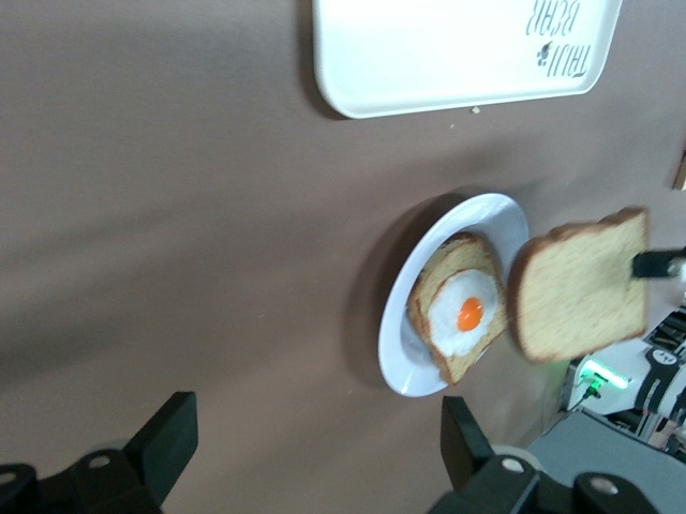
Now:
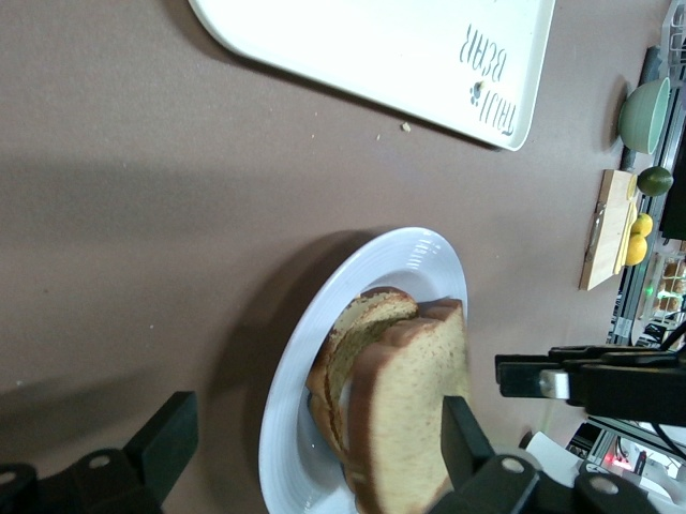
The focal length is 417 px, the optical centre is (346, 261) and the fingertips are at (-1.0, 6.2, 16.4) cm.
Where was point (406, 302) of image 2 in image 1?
[476, 244]
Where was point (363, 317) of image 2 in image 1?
[443, 259]
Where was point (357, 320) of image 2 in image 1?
[438, 262]
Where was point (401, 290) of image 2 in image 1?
[472, 235]
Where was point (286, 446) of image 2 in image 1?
[394, 341]
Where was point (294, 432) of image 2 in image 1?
[398, 334]
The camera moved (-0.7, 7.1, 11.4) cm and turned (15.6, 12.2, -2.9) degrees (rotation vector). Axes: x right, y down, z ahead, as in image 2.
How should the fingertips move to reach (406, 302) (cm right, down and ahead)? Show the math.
In image 1: (476, 244)
Lens distortion: small
Without the rotation = (476, 244) rotated by (-15.6, -12.2, 2.9) degrees = (383, 362)
Disparity in y = 362 - 302 = 60 px
Pixels from centre = 362 - 261 = 101 px
Depth = (focal length * move down - pixels from centre * move ahead) / disparity = (417 * 7.1 - 101 * 11.4) / 60 = (2960.7 - 1151.4) / 60 = 1809.3 / 60 = 30.2 cm
Right of the camera = (x - centre x) * depth / focal length = (406 - 346) * 30.2 / 417 = 4.3 cm
Down from the camera = (y - centre y) * depth / focal length = (302 - 261) * 30.2 / 417 = 3.0 cm
Offset = (right, down, depth) - fingertips = (4.3, 3.0, 30.2) - (-1.0, 6.2, 16.4) = (5.3, -3.2, 13.8) cm
Would the fingertips close on that exact spot? no
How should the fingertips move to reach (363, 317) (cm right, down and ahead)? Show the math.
In image 1: (443, 259)
Lens distortion: small
Without the rotation = (443, 259) rotated by (-15.6, -12.2, 2.9) degrees = (351, 377)
Disparity in y = 377 - 317 = 60 px
Pixels from centre = 377 - 261 = 116 px
Depth = (focal length * move down - pixels from centre * move ahead) / disparity = (417 * 7.1 - 116 * 11.4) / 60 = (2960.7 - 1322.4) / 60 = 1638.3 / 60 = 27.3 cm
Right of the camera = (x - centre x) * depth / focal length = (363 - 346) * 27.3 / 417 = 1.1 cm
Down from the camera = (y - centre y) * depth / focal length = (317 - 261) * 27.3 / 417 = 3.7 cm
Offset = (right, down, depth) - fingertips = (1.1, 3.7, 27.3) - (-1.0, 6.2, 16.4) = (2.1, -2.5, 10.9) cm
Would the fingertips close on that exact spot? no
